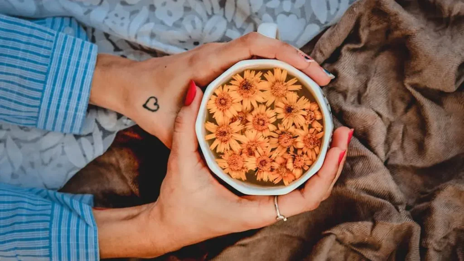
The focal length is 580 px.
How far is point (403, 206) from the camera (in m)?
0.46
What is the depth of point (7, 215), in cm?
47.9
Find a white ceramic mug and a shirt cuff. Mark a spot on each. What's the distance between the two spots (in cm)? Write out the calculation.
White ceramic mug: at (258, 66), depth ≈ 40.9 cm
Shirt cuff: at (67, 84), depth ≈ 48.7 cm
Gap in the image plane ≈ 15.7 cm
Depth gap = 48.7 − 40.9 = 7.8 cm
Distance = √(gap in the image plane² + depth gap²) = √(15.7² + 7.8²) = 17.5 cm
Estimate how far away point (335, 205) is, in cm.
48.0
